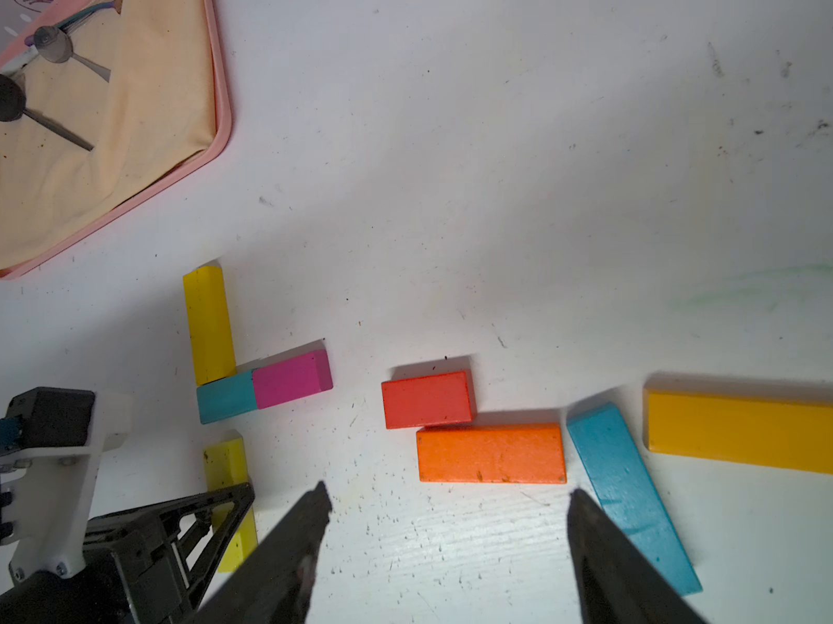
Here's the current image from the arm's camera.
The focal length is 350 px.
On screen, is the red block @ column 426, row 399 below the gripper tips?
No
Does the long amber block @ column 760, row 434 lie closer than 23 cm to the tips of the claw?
Yes
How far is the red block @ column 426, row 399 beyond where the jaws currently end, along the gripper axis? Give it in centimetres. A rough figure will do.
12
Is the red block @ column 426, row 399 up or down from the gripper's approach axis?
down
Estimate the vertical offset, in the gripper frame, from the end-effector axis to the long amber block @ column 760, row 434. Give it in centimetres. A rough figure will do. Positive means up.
-4
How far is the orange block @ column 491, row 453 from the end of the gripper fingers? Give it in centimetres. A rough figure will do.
12
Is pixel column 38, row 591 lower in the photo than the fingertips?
Yes
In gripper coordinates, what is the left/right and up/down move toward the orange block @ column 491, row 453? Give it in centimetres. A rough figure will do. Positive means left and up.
(-3, -8)
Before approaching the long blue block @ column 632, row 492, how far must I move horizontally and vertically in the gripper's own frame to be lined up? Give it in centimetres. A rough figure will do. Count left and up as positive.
(-10, -8)
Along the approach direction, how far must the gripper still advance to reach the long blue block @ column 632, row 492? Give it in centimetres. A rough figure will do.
7
